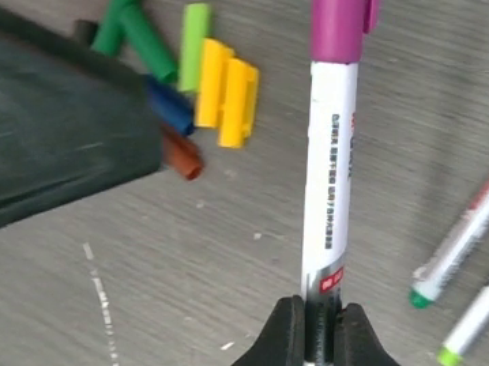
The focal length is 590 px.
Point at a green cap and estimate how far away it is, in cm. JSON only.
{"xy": [195, 27], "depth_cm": 27.9}
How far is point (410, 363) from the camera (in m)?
0.27
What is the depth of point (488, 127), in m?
0.25
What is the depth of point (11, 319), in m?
0.34
